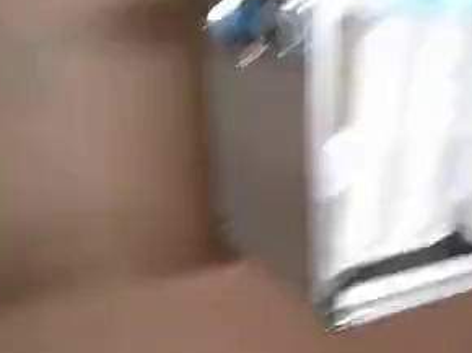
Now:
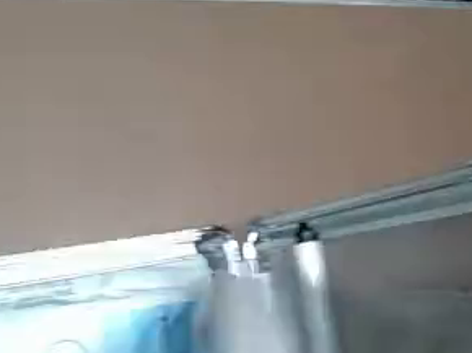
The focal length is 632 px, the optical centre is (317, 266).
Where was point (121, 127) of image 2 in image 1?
out of view
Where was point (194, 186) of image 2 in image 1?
out of view
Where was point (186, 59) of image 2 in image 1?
out of view
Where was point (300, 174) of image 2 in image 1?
out of view
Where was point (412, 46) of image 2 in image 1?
out of view
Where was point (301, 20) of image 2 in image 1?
out of view
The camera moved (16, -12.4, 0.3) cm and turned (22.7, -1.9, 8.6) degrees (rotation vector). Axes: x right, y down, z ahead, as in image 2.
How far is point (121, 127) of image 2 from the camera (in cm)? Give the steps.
Match in image 1: out of view, so can't triangulate
Estimated depth ≈ 40.0 cm
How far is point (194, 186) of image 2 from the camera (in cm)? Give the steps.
Match in image 1: out of view, so can't triangulate
Estimated depth ≈ 42.1 cm
